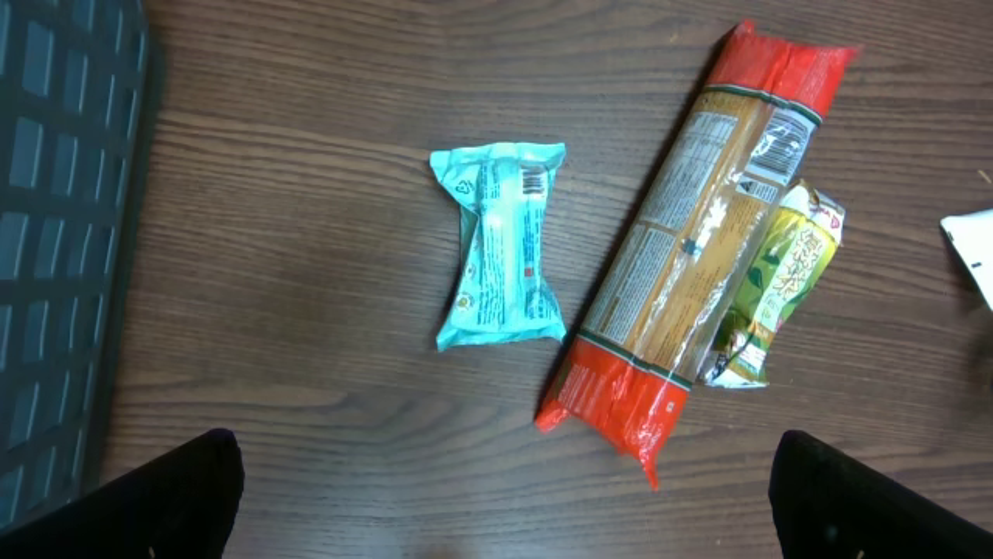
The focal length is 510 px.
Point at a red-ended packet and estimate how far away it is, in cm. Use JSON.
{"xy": [640, 347], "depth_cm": 29.9}
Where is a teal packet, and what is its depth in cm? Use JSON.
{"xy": [498, 176], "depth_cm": 30.2}
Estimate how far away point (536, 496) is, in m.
0.34
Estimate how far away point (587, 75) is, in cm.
34.2
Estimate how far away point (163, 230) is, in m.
0.31
